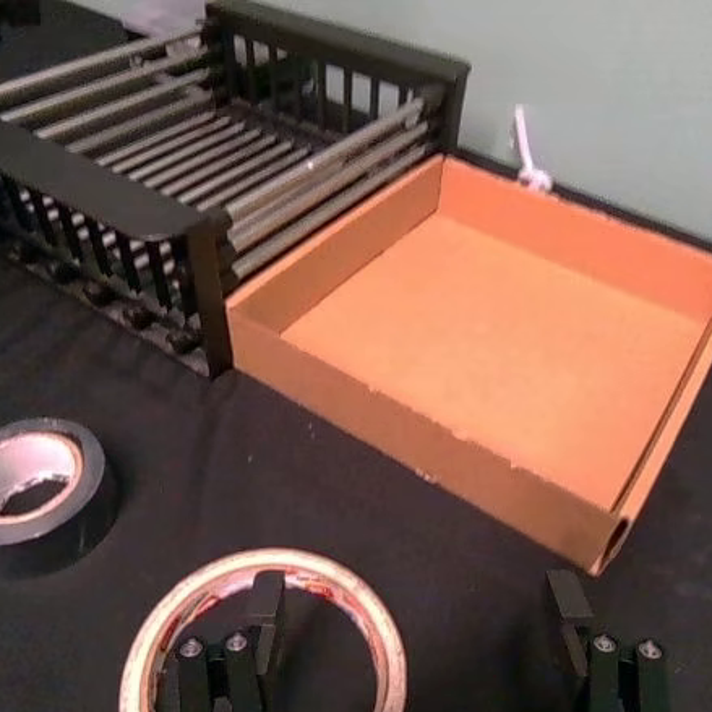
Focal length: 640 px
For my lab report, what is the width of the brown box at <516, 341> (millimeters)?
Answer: 200 mm
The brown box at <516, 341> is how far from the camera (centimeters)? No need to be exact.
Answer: 35 cm
